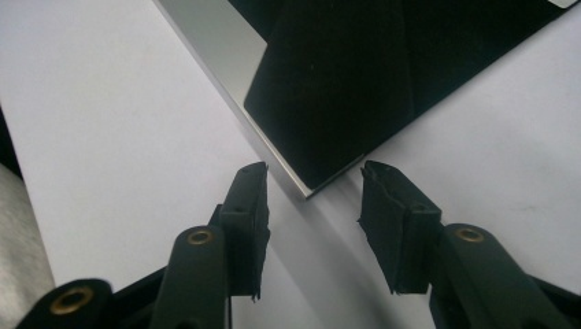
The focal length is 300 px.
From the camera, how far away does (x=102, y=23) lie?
17.3 centimetres

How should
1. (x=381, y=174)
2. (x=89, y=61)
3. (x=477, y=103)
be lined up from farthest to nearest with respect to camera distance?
(x=89, y=61), (x=477, y=103), (x=381, y=174)

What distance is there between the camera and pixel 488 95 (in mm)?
119

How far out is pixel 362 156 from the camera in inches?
4.67

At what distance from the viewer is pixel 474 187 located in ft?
0.36

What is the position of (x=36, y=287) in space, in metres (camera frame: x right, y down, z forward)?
(-0.134, 0.064, 0.156)

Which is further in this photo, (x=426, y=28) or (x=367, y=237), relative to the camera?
(x=426, y=28)

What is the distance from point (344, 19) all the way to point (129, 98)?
0.11 meters

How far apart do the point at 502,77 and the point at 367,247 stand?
0.294 feet

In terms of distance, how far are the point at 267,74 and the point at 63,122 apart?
0.358 ft

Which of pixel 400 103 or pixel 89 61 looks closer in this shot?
pixel 400 103

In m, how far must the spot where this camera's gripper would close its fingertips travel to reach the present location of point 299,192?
0.008

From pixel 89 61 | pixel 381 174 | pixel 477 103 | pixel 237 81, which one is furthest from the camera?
pixel 89 61

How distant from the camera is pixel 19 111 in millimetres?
160

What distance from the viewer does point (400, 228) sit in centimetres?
7.0

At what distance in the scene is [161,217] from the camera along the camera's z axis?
12.5 centimetres

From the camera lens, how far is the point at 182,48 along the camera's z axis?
6.15 inches

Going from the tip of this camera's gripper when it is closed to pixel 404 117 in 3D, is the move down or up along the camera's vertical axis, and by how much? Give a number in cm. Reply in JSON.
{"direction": "up", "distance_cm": 2.8}

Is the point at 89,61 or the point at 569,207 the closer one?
the point at 569,207

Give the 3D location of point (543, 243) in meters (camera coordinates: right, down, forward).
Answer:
(0.085, 0.026, 0.099)

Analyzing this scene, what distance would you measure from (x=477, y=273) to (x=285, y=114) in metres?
0.10

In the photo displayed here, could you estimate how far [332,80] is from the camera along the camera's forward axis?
13.2 centimetres

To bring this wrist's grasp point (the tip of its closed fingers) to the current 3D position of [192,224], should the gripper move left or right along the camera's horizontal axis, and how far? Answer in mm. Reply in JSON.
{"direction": "left", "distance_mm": 49}

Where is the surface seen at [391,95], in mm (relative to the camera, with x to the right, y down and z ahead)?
(43, -30, 125)

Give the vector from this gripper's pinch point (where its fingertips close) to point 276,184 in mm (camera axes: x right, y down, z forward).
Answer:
(-14, -1, 9)

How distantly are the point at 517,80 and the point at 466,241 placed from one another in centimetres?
9.4
